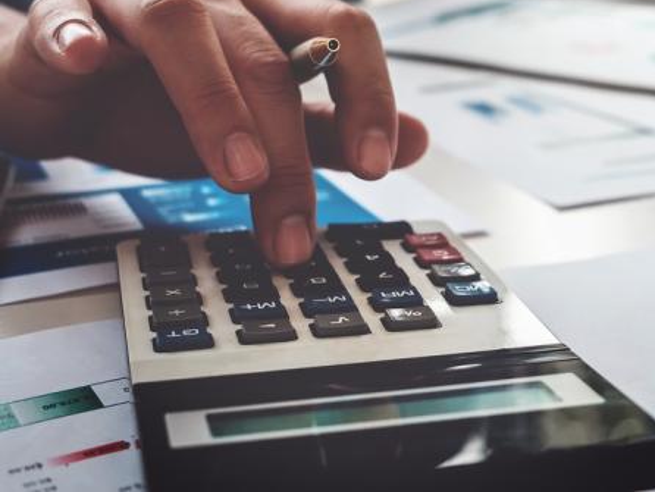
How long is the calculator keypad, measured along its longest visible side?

110 millimetres

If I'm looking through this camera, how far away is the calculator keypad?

542 millimetres

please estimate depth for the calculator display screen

467 millimetres

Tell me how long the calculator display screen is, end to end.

96 millimetres

